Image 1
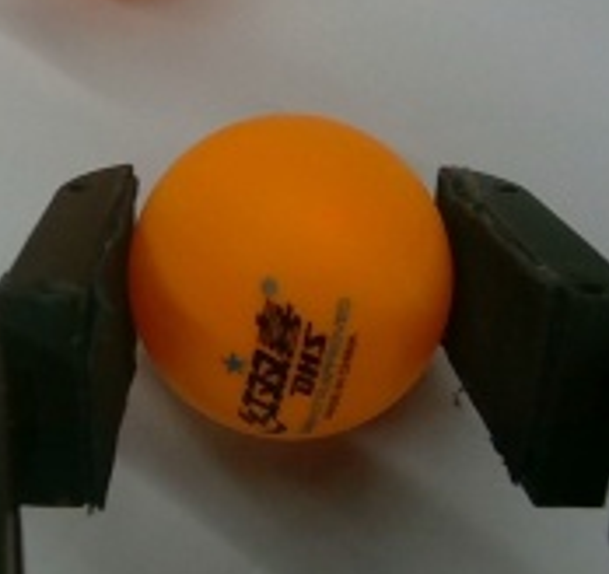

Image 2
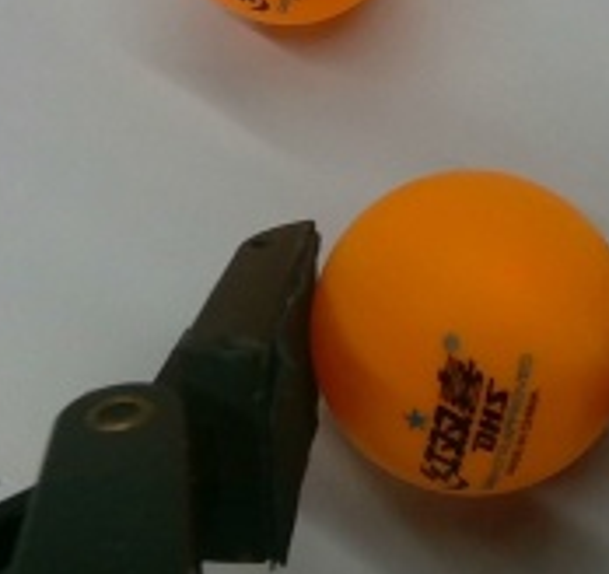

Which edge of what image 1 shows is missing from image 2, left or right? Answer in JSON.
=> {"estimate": "right"}
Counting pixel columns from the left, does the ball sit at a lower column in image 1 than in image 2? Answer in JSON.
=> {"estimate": "yes"}
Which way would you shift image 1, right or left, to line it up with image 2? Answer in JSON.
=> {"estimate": "right"}
